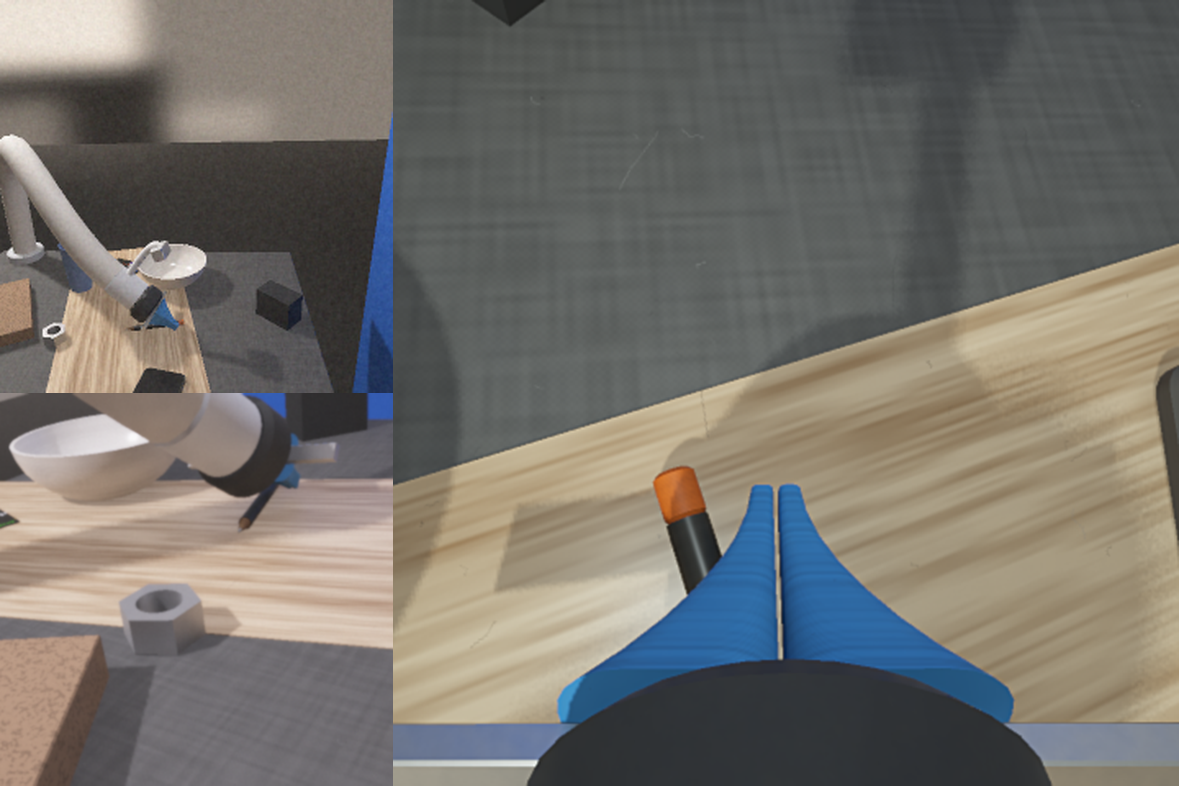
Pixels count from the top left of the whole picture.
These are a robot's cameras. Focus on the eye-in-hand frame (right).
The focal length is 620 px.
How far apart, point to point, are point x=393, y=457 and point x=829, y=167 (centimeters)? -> 13.7 cm
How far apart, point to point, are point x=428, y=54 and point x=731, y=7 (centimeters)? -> 9.2 cm
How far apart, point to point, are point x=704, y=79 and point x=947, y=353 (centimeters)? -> 10.9 cm
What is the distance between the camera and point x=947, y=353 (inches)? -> 6.5 in
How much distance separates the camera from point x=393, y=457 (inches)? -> 5.2 in
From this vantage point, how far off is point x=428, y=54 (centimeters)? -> 17.1 cm
